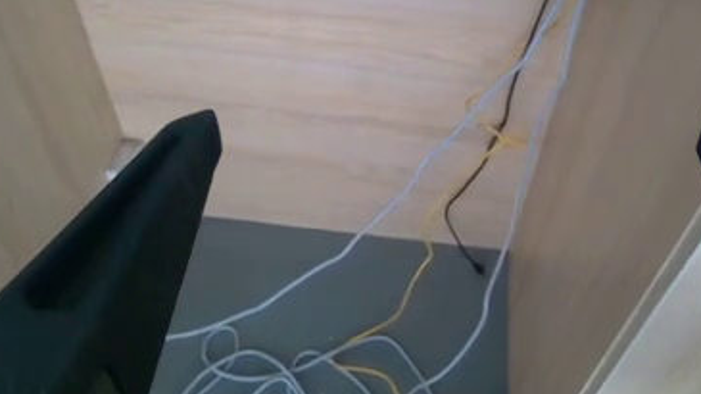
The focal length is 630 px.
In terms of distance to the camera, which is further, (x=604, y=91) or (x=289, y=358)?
(x=289, y=358)

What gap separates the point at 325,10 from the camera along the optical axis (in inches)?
35.17

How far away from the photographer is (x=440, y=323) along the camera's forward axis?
1142 millimetres

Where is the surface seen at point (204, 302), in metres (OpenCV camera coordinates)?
(-0.256, 0.186, 1.183)

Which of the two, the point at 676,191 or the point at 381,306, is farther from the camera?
the point at 381,306

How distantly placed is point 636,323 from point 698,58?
232 mm

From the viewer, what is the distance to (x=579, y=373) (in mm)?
690

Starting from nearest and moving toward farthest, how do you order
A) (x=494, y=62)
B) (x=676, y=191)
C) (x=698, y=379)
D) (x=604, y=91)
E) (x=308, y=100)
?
(x=676, y=191) < (x=698, y=379) < (x=604, y=91) < (x=494, y=62) < (x=308, y=100)

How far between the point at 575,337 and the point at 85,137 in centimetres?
78.1

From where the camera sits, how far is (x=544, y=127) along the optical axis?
0.97m

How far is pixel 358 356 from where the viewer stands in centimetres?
111.8

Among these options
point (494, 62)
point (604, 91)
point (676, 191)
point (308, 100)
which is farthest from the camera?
point (308, 100)

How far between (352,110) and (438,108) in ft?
0.46

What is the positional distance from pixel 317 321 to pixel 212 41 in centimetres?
50.9

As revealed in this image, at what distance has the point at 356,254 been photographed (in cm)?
122.4

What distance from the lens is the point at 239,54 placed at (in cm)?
98.1

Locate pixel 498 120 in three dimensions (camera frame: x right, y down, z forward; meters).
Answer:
(0.230, -0.119, 0.983)

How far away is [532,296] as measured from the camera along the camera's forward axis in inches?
37.94

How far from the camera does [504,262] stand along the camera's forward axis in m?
1.20

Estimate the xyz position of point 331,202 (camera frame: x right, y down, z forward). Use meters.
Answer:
(-0.035, 0.011, 1.214)

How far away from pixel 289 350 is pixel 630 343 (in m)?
0.69

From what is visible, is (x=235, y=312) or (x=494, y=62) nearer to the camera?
(x=494, y=62)

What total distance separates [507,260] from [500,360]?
190 mm
